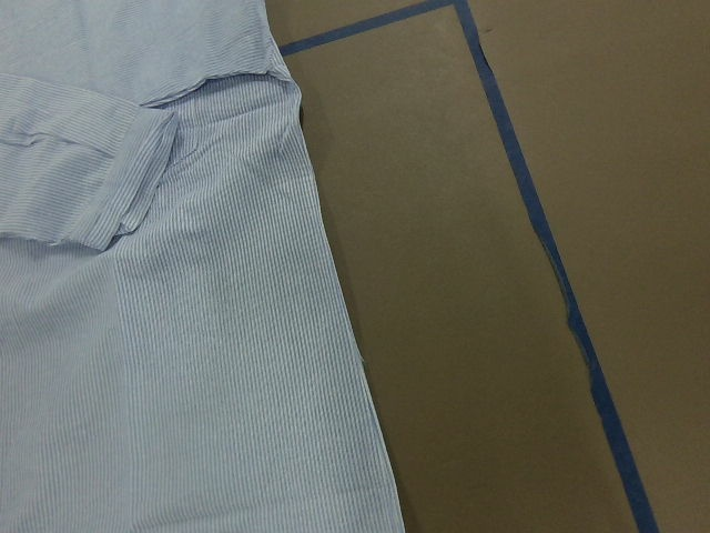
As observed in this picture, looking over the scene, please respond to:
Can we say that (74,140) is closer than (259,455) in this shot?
No

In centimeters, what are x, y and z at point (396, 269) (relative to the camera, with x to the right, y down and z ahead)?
(2.6, 0.3, 33.4)

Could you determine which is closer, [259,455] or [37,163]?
[259,455]

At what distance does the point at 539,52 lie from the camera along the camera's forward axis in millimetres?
361

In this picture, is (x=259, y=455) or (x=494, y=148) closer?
(x=259, y=455)

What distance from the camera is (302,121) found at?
1.241 feet

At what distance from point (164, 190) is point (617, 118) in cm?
31.9

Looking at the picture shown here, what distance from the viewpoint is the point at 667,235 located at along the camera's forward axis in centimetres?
31.1

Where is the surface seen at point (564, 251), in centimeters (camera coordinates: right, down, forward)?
(12.9, -0.8, 31.9)

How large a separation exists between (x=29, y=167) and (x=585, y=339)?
0.414 meters

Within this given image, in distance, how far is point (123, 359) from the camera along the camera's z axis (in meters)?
0.341

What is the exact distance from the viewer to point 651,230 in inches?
12.34

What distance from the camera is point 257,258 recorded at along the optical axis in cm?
35.0

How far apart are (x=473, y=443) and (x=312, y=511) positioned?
0.101 m

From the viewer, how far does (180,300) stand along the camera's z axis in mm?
351

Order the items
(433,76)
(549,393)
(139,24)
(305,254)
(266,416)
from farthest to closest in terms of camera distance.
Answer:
(139,24) → (433,76) → (305,254) → (266,416) → (549,393)

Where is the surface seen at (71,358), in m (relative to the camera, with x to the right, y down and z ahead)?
(-0.193, 0.063, 0.348)

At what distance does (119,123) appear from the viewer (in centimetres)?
39.5

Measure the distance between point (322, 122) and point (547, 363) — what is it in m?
0.224

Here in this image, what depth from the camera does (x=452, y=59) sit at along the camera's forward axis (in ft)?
1.219

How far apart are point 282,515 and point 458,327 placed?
15.3 centimetres

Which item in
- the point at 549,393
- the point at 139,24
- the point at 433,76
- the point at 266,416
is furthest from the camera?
the point at 139,24

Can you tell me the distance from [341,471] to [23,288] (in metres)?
0.260
